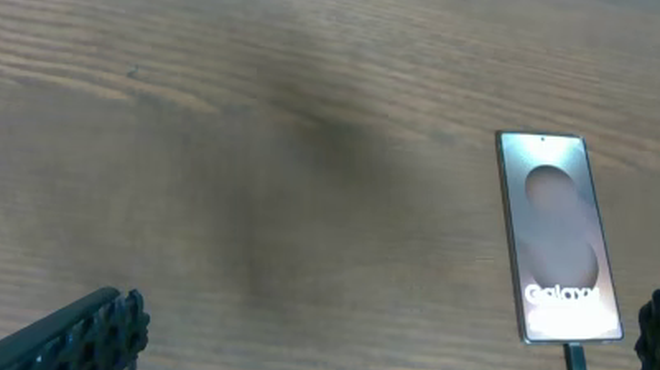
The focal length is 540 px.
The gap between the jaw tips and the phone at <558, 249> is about 33.4 centimetres.
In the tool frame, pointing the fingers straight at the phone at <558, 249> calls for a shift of 12.4 centimetres right and 18.2 centimetres down.
